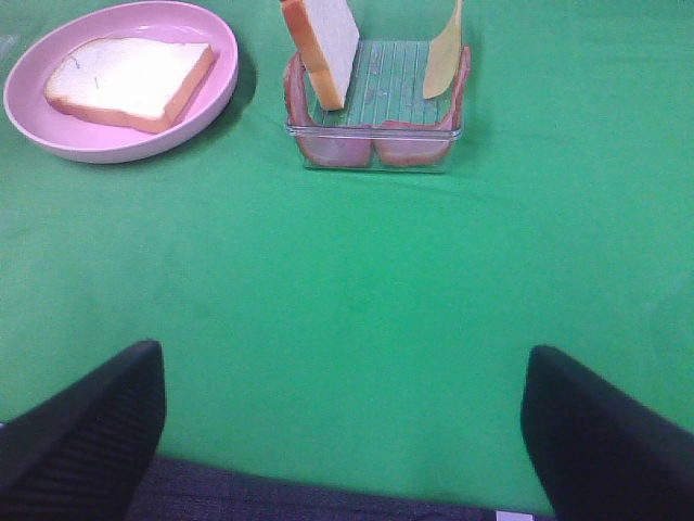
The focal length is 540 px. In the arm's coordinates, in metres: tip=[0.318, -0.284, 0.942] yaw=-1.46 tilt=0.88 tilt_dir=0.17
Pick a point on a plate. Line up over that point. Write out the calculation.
Plate: pixel (71, 138)
Going straight down, the gripper lands at: (366, 482)
Gap right in the image ~ -0.251 m
Gap up in the image ~ 0.279 m
Image right, in the arm's axes = (cos(yaw), sin(yaw)) = (cos(-1.46), sin(-1.46)) = (0.111, -0.994)
Image up, in the arm's axes = (-sin(yaw), cos(yaw)) = (0.994, 0.111)
Move = gap right * image right + gap up * image up = -0.251 * (0.111, -0.994) + 0.279 * (0.994, 0.111) = (0.249, 0.280) m
New position = tip + move = (0.318, -0.284) + (0.249, 0.280) = (0.567, -0.004) m
Distance to move = sqrt(0.249**2 + 0.280**2) = 0.375 m
Already lined up (within 0.02 m)? 0.375 >= 0.02, so no
